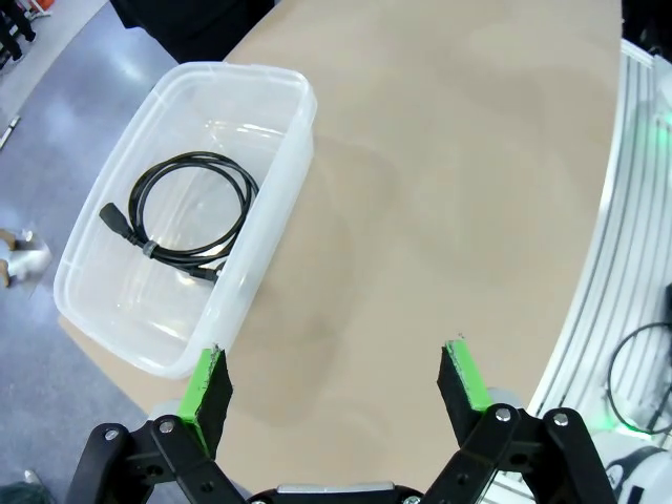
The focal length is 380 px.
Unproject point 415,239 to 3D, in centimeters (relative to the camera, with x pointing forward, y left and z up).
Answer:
(41.8, -9.0, 2.1)

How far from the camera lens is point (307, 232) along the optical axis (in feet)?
1.441

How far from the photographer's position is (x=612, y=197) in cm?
53.8

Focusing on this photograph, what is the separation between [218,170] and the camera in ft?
1.428

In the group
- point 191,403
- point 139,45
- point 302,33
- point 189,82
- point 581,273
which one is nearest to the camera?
point 191,403

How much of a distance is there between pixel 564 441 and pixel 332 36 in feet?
1.987

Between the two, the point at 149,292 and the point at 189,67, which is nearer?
the point at 189,67

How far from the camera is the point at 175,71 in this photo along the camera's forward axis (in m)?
0.398

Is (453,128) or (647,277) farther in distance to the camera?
(647,277)

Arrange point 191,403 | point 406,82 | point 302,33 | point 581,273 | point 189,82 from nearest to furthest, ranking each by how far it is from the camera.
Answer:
point 191,403
point 581,273
point 189,82
point 406,82
point 302,33

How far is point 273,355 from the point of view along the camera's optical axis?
0.404m

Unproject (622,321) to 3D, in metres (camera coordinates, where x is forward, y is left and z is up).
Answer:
(0.482, -0.460, -0.101)

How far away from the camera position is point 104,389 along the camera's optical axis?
1.362 meters

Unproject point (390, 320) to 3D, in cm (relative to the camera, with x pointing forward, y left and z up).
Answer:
(39.7, -5.9, -6.5)

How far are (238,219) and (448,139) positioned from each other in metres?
0.274

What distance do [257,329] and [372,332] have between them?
0.415 ft

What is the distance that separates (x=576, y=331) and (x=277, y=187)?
48.0 centimetres

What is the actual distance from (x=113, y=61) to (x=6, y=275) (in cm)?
153.1

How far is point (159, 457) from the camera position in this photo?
87 mm

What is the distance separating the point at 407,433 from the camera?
1.182 ft

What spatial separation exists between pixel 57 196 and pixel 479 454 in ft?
7.654

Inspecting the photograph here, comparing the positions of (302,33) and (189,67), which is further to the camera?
(302,33)

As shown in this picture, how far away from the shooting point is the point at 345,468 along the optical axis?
0.357 meters
